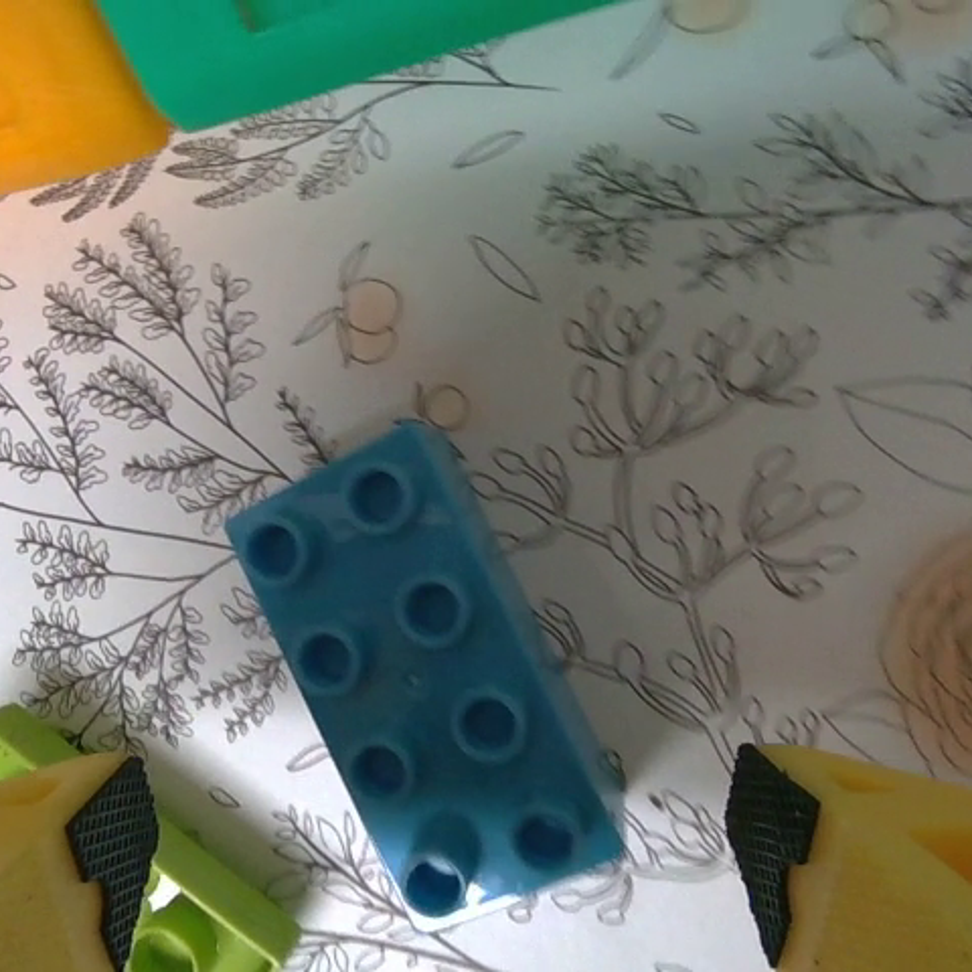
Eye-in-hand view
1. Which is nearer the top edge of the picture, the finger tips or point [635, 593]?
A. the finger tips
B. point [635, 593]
B.
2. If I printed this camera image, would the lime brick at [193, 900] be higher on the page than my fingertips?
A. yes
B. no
B.
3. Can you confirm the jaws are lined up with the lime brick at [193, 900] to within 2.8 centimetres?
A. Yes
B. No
B.
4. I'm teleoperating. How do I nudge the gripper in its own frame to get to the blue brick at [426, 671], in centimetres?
0.2 centimetres to the left, 0.5 centimetres up and 1.5 centimetres forward.
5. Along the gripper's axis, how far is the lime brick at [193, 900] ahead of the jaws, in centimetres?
1.5 centimetres.
